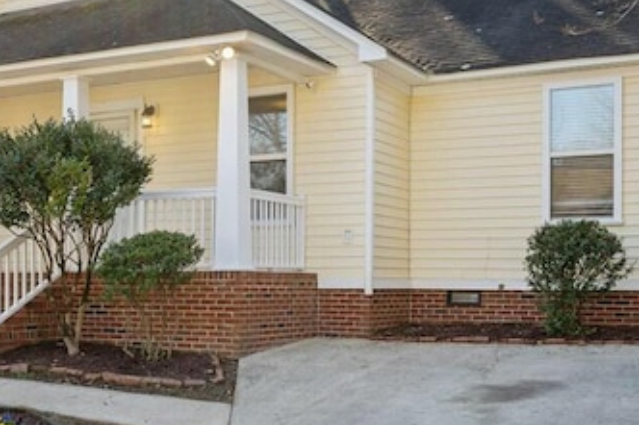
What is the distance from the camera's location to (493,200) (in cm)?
1197

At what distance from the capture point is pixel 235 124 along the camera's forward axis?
1048 cm

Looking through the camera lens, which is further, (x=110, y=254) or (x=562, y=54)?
(x=562, y=54)

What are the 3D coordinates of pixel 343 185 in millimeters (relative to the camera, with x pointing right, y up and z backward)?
(288, 324, -11595)

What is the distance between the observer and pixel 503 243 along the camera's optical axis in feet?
39.0

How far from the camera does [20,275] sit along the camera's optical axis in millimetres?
10864

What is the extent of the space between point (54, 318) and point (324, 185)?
3507 mm

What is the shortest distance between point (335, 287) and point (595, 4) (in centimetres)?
507

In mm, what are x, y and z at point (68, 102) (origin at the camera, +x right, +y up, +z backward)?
(-2942, 1285, -11300)

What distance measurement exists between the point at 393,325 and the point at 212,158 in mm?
3171

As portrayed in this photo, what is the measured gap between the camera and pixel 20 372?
9415mm

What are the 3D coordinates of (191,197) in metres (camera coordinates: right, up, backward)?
(-1.42, 0.17, -10.73)

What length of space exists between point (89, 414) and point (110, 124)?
21.0 feet

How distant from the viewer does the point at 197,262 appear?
33.2ft

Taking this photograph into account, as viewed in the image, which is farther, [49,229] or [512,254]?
[512,254]

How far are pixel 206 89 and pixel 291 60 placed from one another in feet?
6.53

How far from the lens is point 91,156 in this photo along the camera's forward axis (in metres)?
9.59

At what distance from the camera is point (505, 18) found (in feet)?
42.8

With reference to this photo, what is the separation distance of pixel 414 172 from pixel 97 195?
453cm

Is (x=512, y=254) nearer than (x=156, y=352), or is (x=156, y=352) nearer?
(x=156, y=352)

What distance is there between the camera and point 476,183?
12.1m
